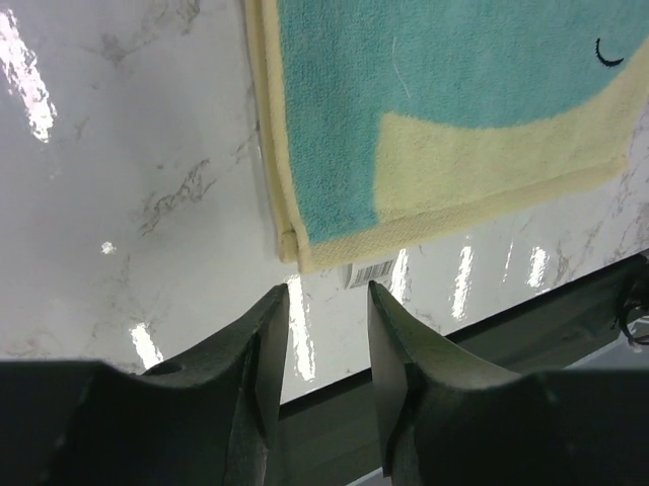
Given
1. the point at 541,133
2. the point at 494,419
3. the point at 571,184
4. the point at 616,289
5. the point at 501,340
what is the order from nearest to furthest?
1. the point at 494,419
2. the point at 541,133
3. the point at 571,184
4. the point at 501,340
5. the point at 616,289

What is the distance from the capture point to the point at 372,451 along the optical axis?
12.60 inches

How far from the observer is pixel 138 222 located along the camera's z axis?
158 millimetres

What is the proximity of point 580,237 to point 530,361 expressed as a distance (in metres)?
0.131

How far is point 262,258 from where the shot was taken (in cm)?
19.1

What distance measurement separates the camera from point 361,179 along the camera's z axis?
18.7cm

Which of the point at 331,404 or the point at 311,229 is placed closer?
the point at 311,229

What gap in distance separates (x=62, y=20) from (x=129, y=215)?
6.7 centimetres

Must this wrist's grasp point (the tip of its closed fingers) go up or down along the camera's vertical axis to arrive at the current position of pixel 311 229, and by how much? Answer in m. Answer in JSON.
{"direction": "up", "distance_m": 0.026}

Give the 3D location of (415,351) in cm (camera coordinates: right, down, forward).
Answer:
(1.8, 2.3, 8.6)

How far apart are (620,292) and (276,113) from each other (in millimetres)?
399

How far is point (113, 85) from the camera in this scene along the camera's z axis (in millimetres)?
132

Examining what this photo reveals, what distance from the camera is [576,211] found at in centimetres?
29.1

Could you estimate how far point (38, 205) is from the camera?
0.456 ft

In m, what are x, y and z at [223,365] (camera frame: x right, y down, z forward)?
(-0.021, 0.023, 0.077)

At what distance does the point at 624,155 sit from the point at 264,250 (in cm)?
26.5

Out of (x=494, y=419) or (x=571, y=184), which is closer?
(x=494, y=419)

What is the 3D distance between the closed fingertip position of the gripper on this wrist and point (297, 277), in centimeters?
5.9

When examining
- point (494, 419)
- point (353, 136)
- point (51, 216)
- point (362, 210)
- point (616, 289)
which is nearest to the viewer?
point (494, 419)

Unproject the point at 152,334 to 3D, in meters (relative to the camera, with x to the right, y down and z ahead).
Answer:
(-0.083, 0.042, 0.185)

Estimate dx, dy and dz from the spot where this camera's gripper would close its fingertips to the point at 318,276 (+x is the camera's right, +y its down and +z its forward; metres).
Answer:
(-0.004, -0.001, 0.063)

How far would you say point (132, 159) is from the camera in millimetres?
145

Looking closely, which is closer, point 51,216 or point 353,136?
point 51,216

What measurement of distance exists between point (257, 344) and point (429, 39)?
5.67 inches

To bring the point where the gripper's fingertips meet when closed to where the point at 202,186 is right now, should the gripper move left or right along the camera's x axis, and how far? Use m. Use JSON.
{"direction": "left", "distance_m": 0.051}

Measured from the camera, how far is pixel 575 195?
0.921ft

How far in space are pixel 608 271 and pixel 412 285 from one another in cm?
23.5
